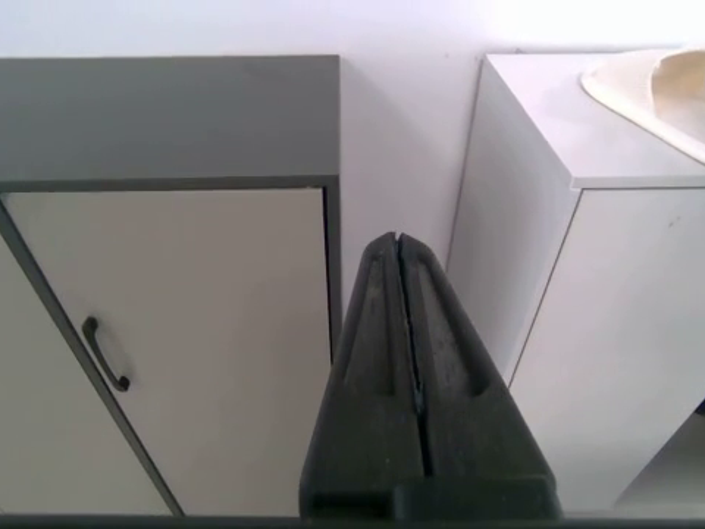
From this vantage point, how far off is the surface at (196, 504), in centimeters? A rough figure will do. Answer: 64cm
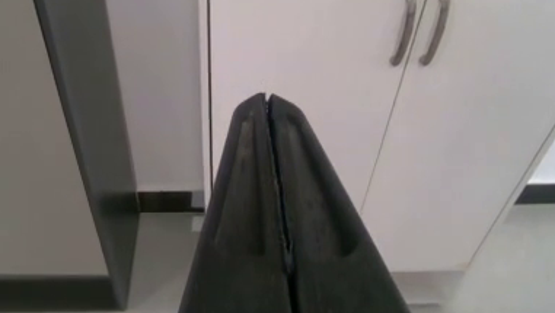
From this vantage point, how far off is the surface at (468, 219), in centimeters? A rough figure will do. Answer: 78cm
